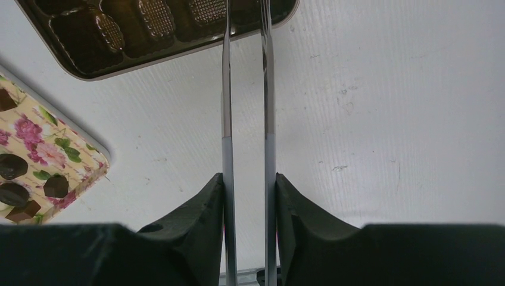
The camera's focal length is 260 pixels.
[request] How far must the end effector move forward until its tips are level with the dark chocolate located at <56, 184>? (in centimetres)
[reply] 8.1 centimetres
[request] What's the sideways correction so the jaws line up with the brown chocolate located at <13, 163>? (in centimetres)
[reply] 28.4 centimetres left
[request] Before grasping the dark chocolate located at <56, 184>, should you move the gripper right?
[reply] No
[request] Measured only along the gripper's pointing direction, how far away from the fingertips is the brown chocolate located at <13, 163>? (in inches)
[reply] 3.7 inches
